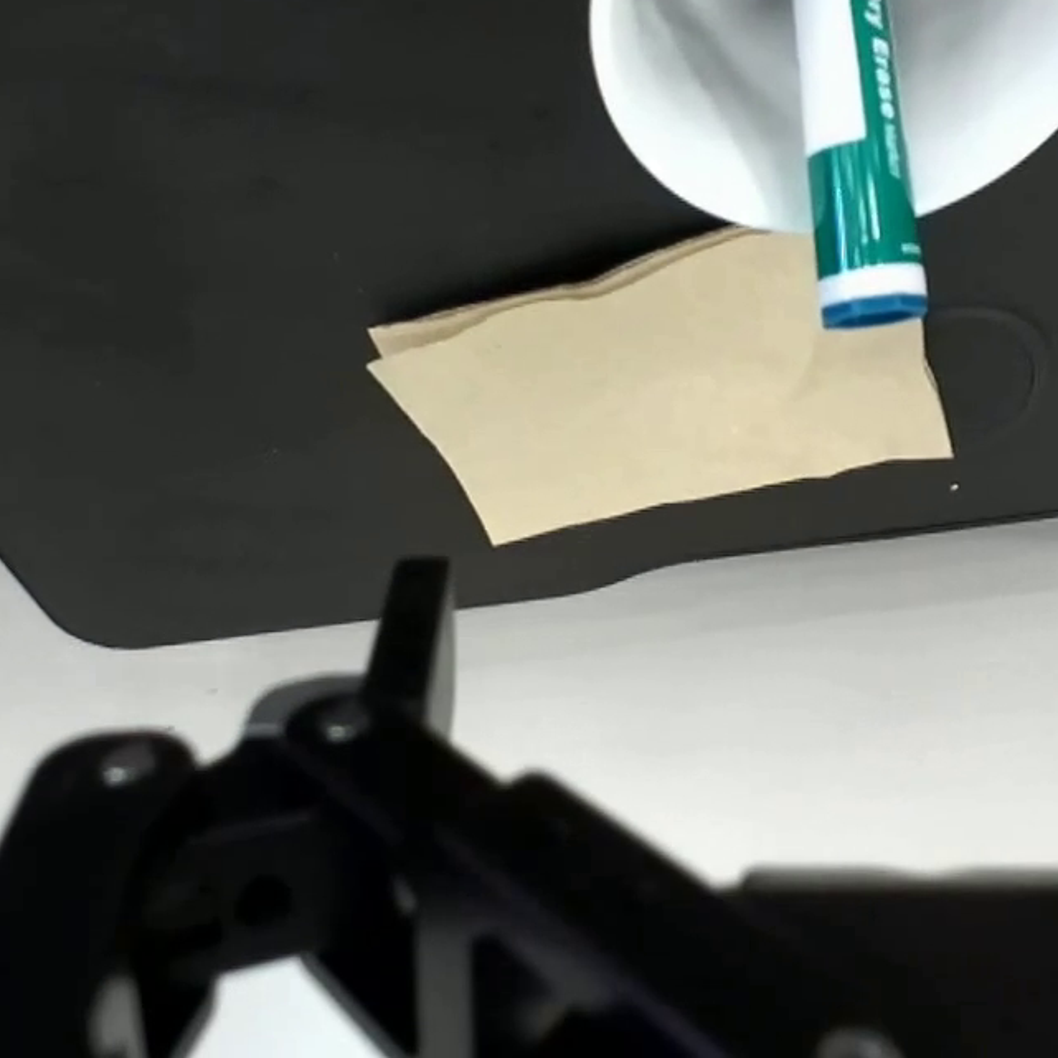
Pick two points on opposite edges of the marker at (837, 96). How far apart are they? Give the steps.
Actual size ~ 1.6 cm
Opposite edges: (802, 100), (897, 92)
Size in the image = sqrt((897 - 802)**2 + (100 - 92)**2) = 95 px
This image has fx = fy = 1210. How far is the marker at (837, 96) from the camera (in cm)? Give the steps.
Distance = focal length * actual size / size in the image = 1210 * 1.6 / 95 = 20.4 cm
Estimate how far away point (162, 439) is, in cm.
40.1
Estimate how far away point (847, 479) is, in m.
0.418
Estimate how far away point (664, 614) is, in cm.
58.4
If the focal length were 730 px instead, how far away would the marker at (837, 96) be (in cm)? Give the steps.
Distance = focal length * actual size / size in the image = 730 * 1.6 / 95 = 12.3 cm
